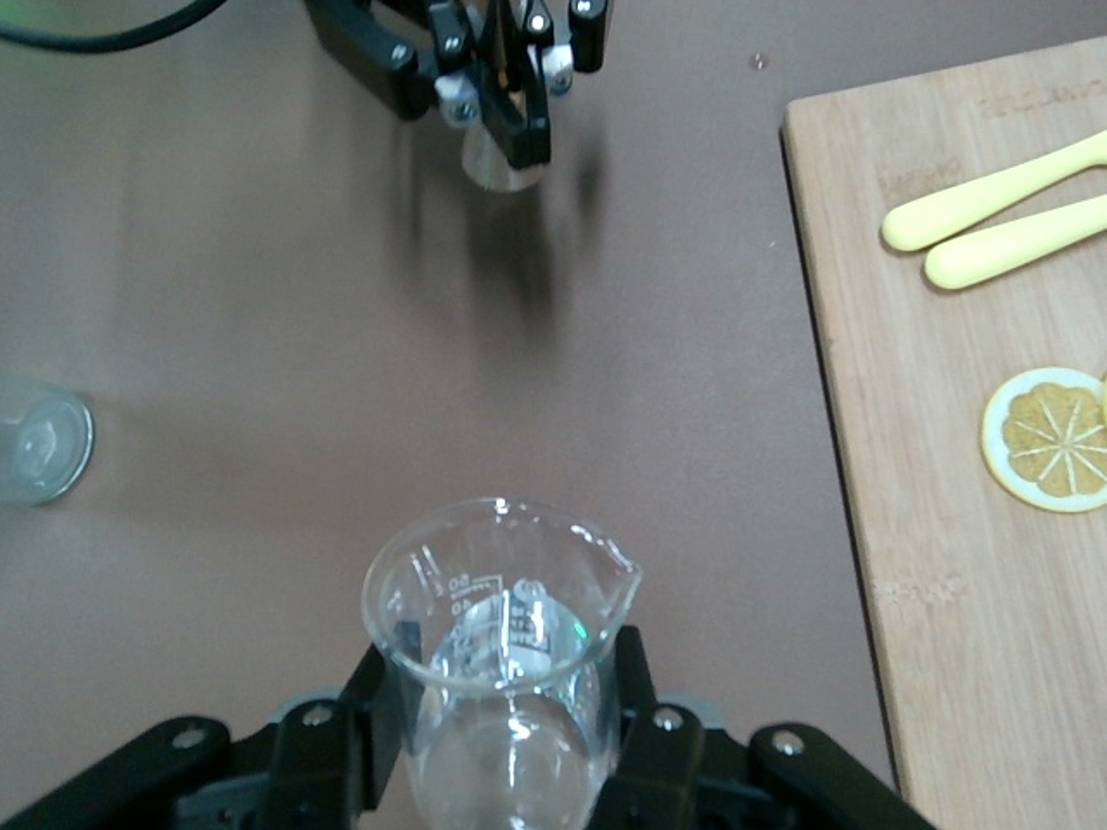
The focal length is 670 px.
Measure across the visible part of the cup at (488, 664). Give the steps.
Physical size ≈ 4.6 cm
Edge pixels: (390, 664), (613, 664)
Apparent size = 613 - 390 = 223 px
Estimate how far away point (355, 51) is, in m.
0.21
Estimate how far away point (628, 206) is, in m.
0.35
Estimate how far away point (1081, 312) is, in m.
0.28
